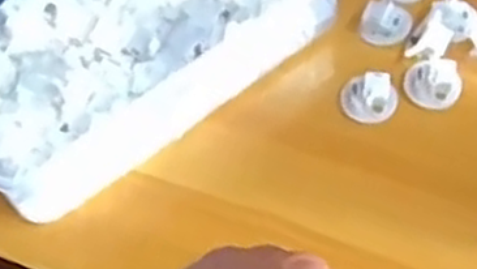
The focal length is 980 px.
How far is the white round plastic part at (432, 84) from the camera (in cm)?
58.2
